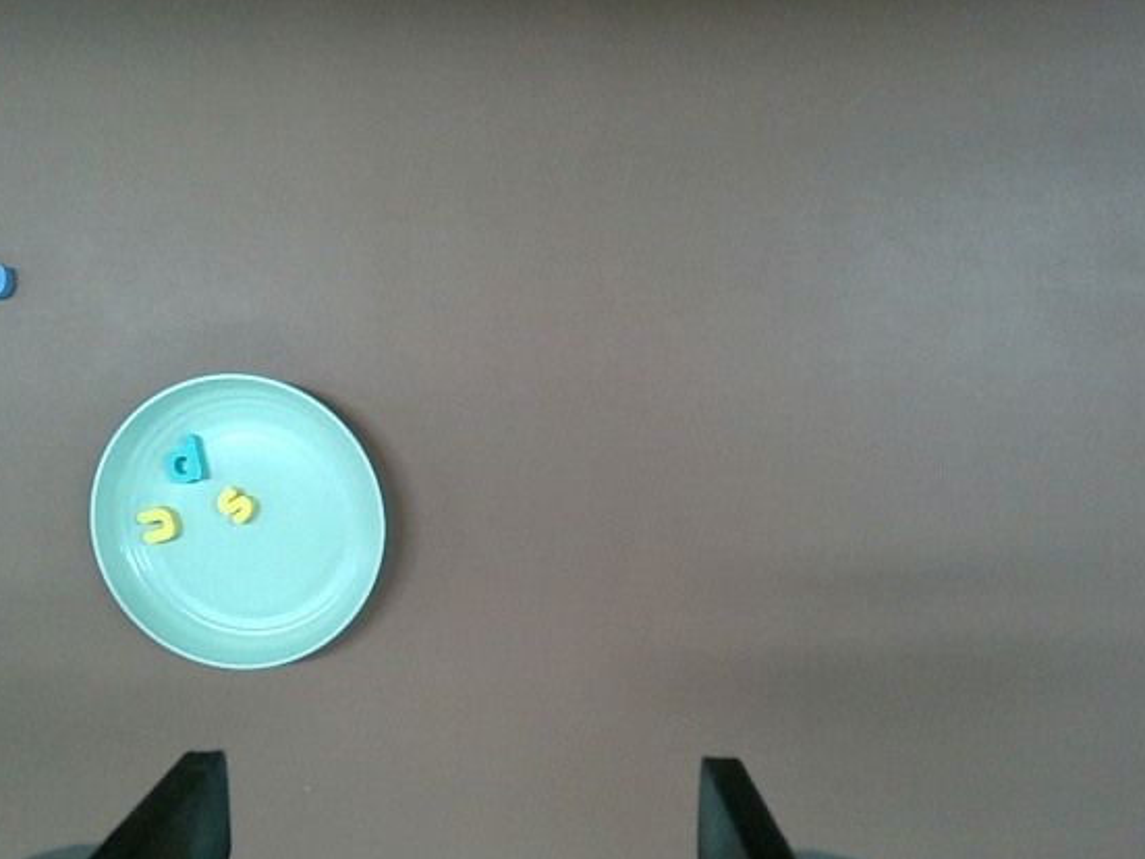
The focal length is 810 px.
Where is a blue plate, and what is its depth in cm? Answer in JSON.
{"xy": [254, 594], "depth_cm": 55.6}
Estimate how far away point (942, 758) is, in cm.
56.0
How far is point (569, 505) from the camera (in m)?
0.550
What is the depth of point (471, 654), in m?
0.562
